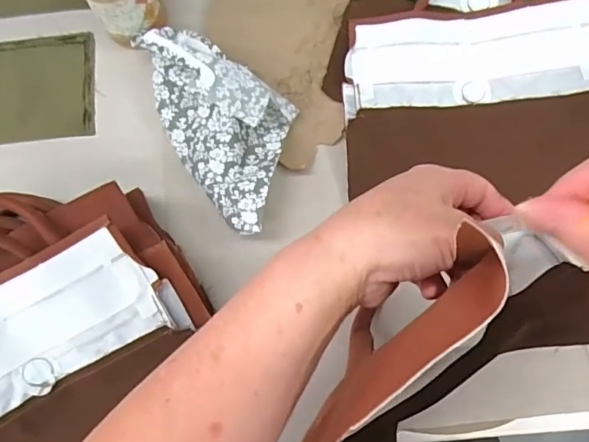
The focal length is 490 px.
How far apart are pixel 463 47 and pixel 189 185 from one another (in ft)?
0.992

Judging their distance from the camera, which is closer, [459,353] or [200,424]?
[200,424]

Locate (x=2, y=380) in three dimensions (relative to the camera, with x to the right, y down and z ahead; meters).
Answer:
(-0.235, 0.128, 0.391)

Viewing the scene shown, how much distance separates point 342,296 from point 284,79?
1.017 feet

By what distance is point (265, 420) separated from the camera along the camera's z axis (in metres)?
0.225

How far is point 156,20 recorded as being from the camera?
483mm

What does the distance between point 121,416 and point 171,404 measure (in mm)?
27

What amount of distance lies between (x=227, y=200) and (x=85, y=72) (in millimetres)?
221

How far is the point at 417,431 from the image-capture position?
0.423 metres

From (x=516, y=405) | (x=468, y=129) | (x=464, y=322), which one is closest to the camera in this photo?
(x=464, y=322)

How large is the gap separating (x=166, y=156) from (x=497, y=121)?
321mm

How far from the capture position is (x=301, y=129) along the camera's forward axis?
1.567 feet

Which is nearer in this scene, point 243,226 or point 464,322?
point 464,322

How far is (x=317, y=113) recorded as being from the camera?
482 mm

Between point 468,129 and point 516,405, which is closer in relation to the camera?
point 516,405

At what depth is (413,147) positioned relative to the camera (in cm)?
46.4

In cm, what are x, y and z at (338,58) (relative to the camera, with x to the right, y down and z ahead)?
(4.4, -16.3, 48.5)

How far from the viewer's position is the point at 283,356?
22.7 cm

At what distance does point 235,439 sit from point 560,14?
47.1cm

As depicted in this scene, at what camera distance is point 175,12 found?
0.500 metres

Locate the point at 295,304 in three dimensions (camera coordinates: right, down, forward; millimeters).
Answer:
(1, 40, 229)

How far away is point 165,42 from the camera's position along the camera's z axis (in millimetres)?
437

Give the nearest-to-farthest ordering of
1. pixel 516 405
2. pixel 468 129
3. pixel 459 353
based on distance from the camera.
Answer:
pixel 459 353
pixel 516 405
pixel 468 129
